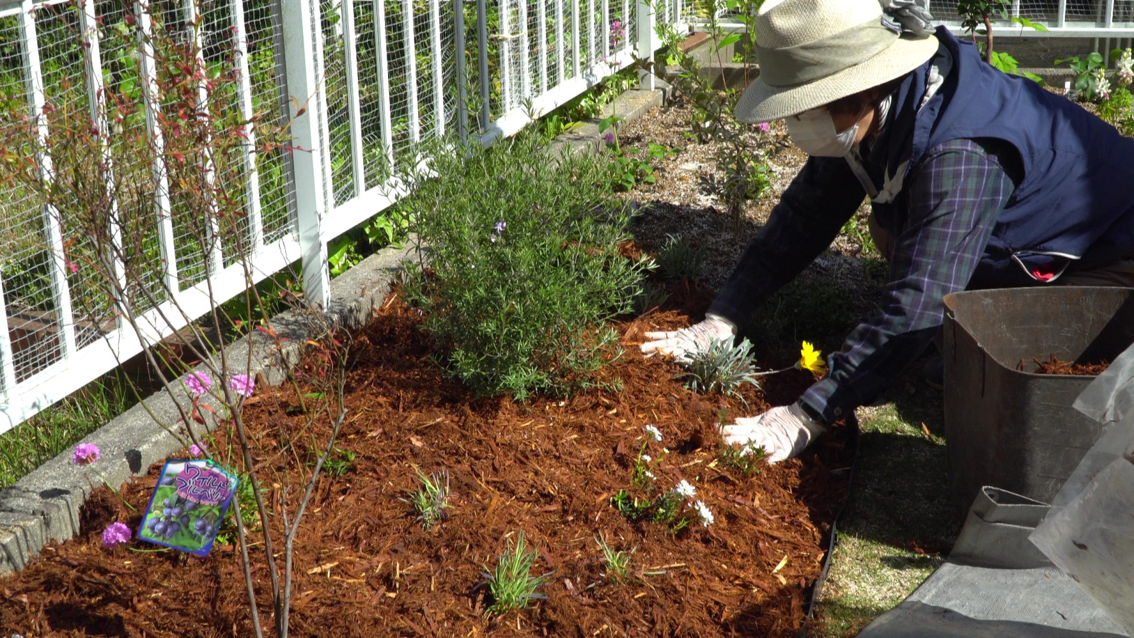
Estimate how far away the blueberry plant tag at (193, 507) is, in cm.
223.0
